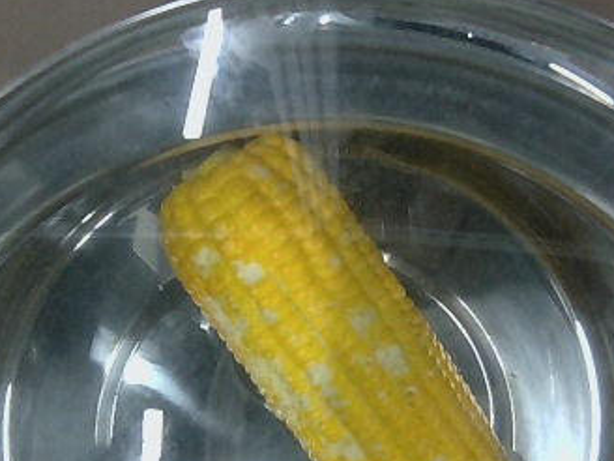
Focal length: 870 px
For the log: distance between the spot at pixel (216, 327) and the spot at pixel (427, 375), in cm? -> Roughly 5.7 cm.
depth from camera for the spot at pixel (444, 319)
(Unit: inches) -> I'd estimate 10.9 in.
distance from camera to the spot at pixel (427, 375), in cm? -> The depth is 22.5 cm.
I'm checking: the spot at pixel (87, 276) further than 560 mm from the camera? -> no
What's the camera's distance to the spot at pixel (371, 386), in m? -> Estimated at 0.219 m.
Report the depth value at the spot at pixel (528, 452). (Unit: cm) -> It's about 28.0 cm away.
